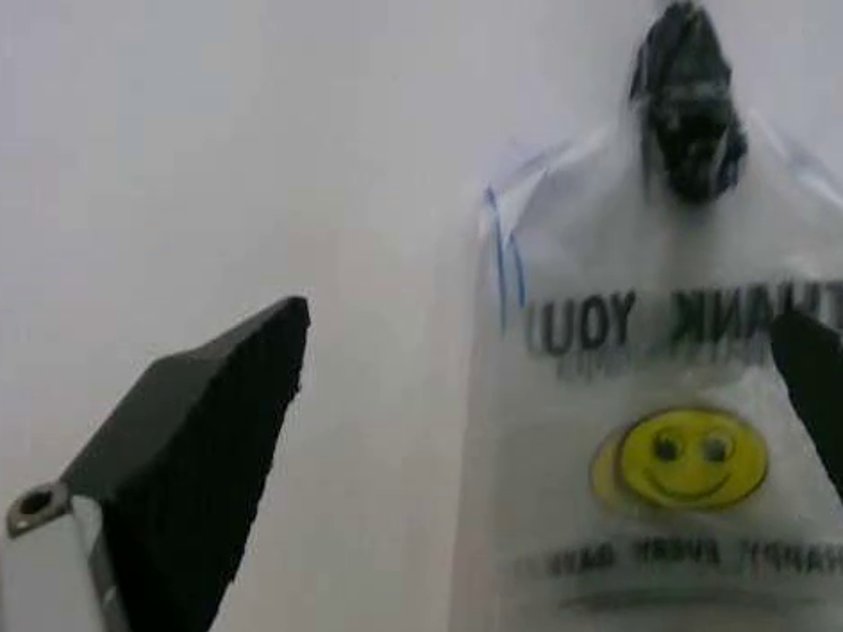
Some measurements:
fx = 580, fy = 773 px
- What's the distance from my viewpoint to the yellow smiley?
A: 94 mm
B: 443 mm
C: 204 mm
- B: 443 mm
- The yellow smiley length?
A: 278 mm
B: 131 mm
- B: 131 mm
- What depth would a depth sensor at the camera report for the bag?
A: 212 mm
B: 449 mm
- B: 449 mm
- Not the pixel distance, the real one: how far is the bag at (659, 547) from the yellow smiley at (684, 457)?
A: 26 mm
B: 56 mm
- B: 56 mm
